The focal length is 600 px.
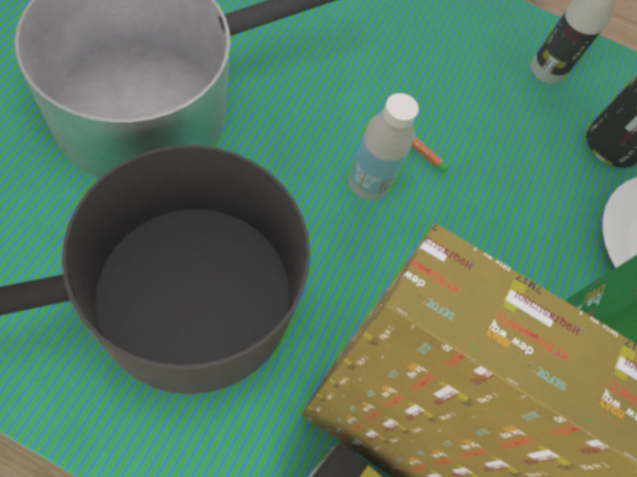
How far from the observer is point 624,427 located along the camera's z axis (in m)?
0.263

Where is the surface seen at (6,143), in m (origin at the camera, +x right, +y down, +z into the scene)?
(-0.334, -0.102, 0.628)

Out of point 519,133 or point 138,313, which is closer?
point 138,313

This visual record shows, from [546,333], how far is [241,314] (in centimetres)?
35.6

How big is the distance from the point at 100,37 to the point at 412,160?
15.12 inches

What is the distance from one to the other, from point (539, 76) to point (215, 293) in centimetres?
50.0

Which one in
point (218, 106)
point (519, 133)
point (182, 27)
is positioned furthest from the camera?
point (519, 133)

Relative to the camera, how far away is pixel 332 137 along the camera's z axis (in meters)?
0.693

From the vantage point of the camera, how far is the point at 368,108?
28.29 inches

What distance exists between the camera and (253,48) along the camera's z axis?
0.733 meters

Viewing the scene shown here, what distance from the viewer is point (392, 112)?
0.550 metres

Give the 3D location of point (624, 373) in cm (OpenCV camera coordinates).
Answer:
(13.7, 6.1, 27.4)

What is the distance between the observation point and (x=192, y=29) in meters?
0.665

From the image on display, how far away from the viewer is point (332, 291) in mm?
612

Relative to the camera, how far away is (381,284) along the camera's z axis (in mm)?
623

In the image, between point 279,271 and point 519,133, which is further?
point 519,133

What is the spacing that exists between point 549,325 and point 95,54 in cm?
60.6
